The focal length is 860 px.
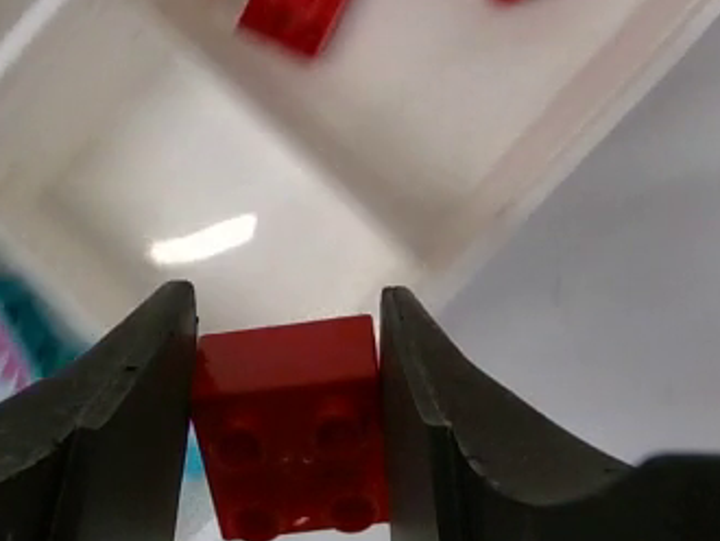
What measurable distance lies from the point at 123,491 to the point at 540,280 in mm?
257

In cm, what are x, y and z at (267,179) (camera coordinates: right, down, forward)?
(-3.6, -3.5, 32.7)

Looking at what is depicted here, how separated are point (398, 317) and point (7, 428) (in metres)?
0.06

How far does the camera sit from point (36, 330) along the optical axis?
316 millimetres

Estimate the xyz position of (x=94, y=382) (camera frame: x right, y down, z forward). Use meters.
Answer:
(-0.030, 0.013, 0.098)

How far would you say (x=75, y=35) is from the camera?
0.25 m

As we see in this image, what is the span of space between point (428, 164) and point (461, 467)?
0.839ft

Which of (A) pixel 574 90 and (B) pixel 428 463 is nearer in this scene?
(B) pixel 428 463

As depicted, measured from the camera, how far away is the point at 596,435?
1.105ft

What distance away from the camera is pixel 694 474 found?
0.04 metres

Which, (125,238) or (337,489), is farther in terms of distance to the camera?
(125,238)

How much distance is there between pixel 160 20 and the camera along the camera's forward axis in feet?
0.87

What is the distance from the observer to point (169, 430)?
12.0cm

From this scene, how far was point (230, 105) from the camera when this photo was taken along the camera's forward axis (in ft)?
1.06

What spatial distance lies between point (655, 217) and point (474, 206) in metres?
0.07

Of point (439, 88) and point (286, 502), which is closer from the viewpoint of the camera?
point (286, 502)

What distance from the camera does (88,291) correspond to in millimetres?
293
